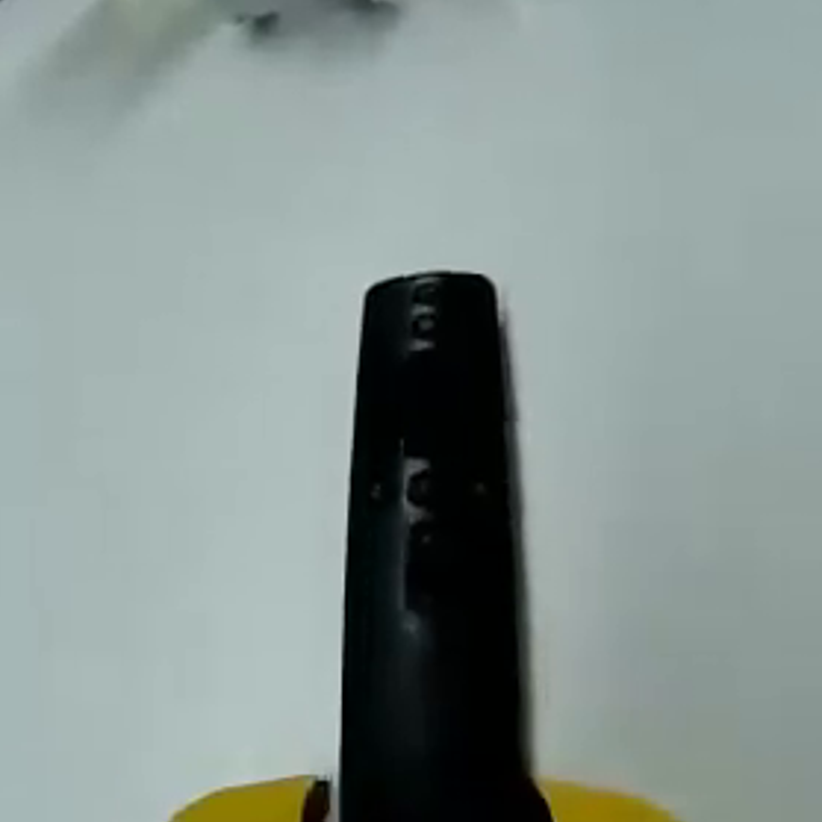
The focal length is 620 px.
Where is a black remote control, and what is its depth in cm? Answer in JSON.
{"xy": [434, 752], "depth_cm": 11.5}
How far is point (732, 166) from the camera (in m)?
0.208
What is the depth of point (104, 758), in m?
0.132
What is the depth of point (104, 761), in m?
0.132
